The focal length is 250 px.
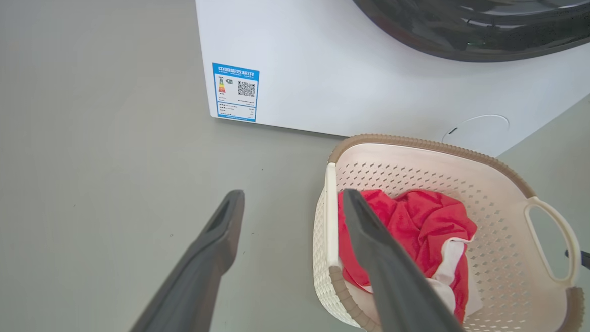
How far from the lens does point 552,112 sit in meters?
0.408

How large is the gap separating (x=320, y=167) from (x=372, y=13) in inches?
10.73

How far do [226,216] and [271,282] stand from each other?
1.015ft

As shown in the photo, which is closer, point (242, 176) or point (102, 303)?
point (102, 303)

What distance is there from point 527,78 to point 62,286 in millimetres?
728

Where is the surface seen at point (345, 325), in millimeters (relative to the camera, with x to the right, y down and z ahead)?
(72, 228, 337)

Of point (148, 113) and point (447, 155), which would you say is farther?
point (148, 113)

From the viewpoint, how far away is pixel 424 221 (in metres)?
0.368

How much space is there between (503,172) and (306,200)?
303 millimetres

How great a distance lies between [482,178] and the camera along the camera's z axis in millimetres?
368

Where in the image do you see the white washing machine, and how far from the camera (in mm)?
(353, 62), 364 mm

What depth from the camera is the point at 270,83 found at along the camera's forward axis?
0.412 m

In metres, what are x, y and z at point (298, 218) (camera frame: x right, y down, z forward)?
(0.005, 0.091, 0.422)

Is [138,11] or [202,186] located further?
[138,11]

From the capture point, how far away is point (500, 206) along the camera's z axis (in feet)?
1.173

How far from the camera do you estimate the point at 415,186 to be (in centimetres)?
41.9

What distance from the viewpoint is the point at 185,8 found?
0.716 meters

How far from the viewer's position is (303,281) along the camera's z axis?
0.365 meters
